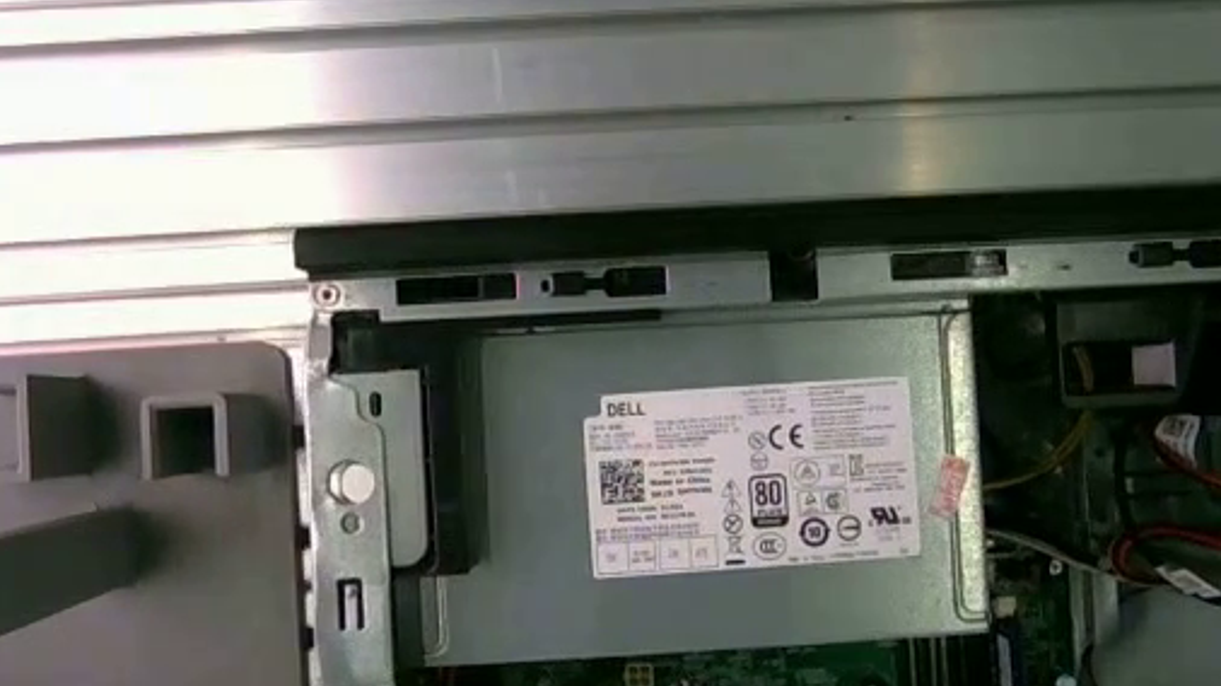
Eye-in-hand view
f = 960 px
**Question:** Quick question, how long is the sticker near (742, 477)? Use a full sentence.
**Answer:** The maximum extent of the sticker near (742, 477) is roughly 77 mm.

